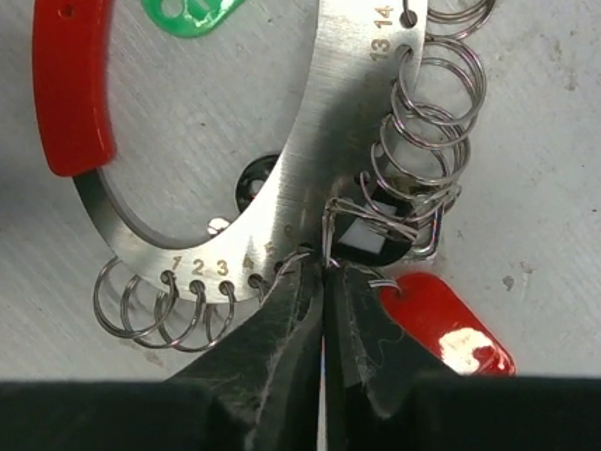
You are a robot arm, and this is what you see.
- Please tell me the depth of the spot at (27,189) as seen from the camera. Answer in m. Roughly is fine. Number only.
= 0.17
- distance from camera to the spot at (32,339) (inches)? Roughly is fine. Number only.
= 7
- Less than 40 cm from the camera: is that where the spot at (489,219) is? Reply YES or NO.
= YES
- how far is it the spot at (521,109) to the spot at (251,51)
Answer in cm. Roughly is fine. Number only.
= 7
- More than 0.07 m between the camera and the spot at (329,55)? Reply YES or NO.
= YES
